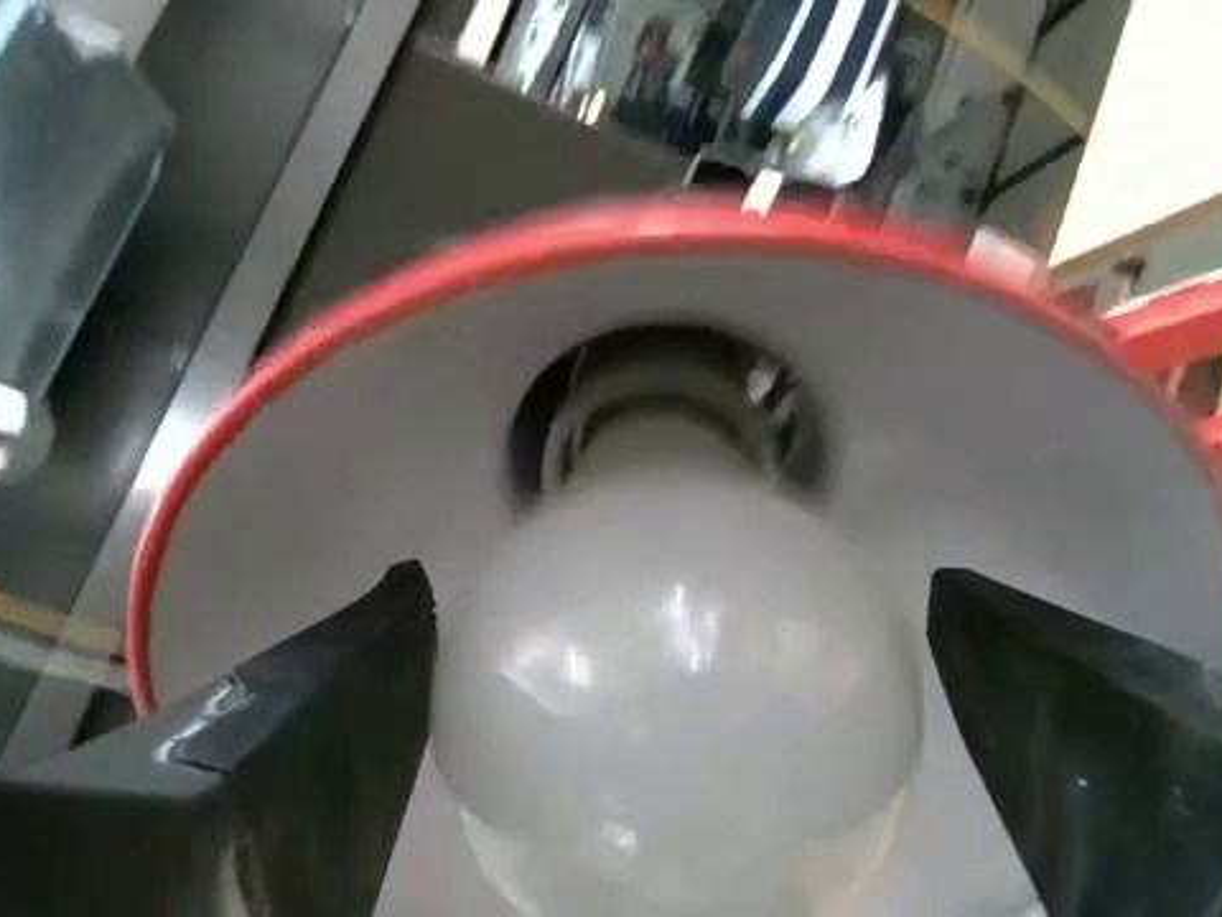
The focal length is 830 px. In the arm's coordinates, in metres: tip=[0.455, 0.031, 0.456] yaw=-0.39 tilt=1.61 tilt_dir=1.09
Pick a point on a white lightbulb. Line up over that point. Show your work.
White lightbulb: pixel (673, 676)
Where the gripper would land: (693, 601)
Offset right in the image: about -0.004 m
Offset up in the image: about -0.015 m
Image right, in the arm's axes = (cos(yaw), sin(yaw)) = (cos(-0.39), sin(-0.39)) = (0.925, -0.380)
Image up, in the arm's axes = (-sin(yaw), cos(yaw)) = (0.380, 0.925)
Move = offset right * image right + offset up * image up = -0.004 * (0.925, -0.380) + (-0.015) * (0.380, 0.925) = (-0.009, -0.012) m
New position = tip + move = (0.455, 0.031) + (-0.009, -0.012) = (0.446, 0.019) m
Distance to move = sqrt((-0.009)^2 + (-0.012)^2) = 0.015 m
Lined up before the move (within 0.02 m)? 0.015 < 0.02, so yes
